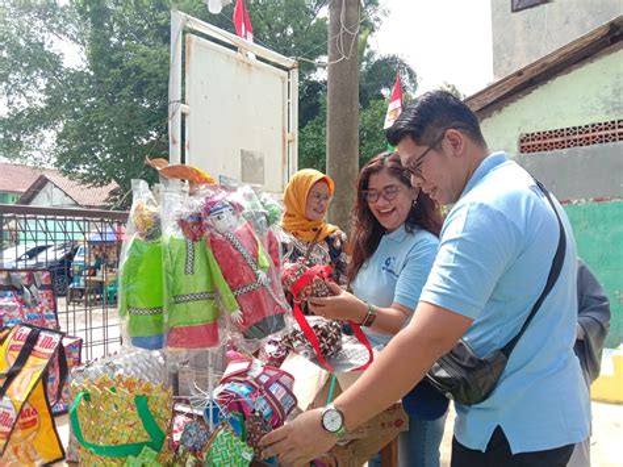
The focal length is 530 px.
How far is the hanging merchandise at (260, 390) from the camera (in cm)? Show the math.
Edges: (219, 380), (294, 408)
Physical size ≈ 21.6 cm
Size in pixels = √((294 - 219)² + (408 - 380)²) = 80 px
Distance = focal length × physical size / size in pixels = 530 × 21.6 / 80 = 143.1 cm
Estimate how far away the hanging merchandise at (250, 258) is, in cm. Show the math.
Edges: (217, 194), (269, 336)
Physical size ≈ 40.2 cm
Size in pixels = √((269 - 217)² + (336 - 194)²) = 151 px
Distance = focal length × physical size / size in pixels = 530 × 40.2 / 151 = 141.1 cm
